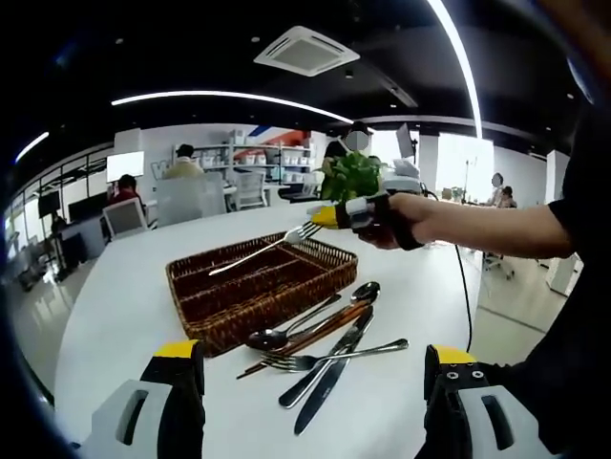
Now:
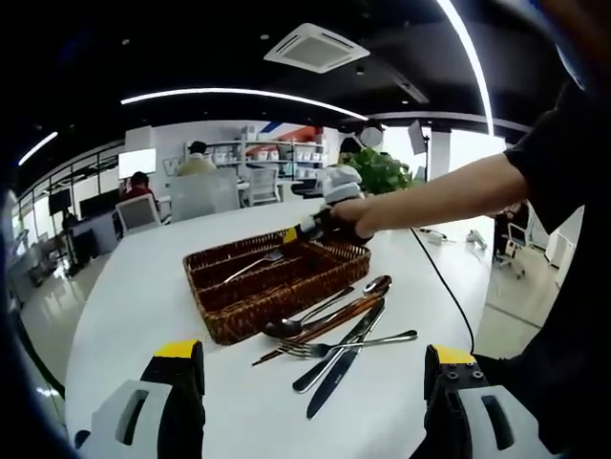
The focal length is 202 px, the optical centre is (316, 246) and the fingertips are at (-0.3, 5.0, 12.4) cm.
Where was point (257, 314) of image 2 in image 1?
[239, 325]
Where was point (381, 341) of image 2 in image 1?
[369, 352]
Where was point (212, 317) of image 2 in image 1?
[193, 329]
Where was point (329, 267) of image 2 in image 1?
[315, 274]
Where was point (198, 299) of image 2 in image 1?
[179, 309]
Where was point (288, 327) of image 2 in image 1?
[273, 338]
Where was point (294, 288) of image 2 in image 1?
[278, 297]
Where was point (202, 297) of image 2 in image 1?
[184, 307]
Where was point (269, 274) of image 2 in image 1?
[252, 283]
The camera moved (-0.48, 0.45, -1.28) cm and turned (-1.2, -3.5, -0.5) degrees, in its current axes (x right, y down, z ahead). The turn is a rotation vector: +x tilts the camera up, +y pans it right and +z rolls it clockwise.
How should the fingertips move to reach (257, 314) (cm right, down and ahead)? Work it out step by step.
Match in image 1: (239, 325)
Lens distortion: too large to triangulate
Depth ≈ 24.9 cm
Right of the camera ≈ -7.8 cm
Down from the camera ≈ 9.0 cm
From the fingertips = (right, down, depth) − fingertips = (-7.8, 9.0, 24.9) − (-0.3, 5.0, 12.4) = (-7.5, 4.0, 12.5) cm
Between the fingers? no
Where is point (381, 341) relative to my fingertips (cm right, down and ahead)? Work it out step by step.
Match in image 1: (369, 352)
Lens distortion: too large to triangulate
Depth ≈ 24.6 cm
Right of the camera ≈ 9.0 cm
Down from the camera ≈ 13.2 cm
From the fingertips = (right, down, depth) − fingertips = (9.0, 13.2, 24.6) − (-0.3, 5.0, 12.4) = (9.3, 8.2, 12.2) cm
Between the fingers? no
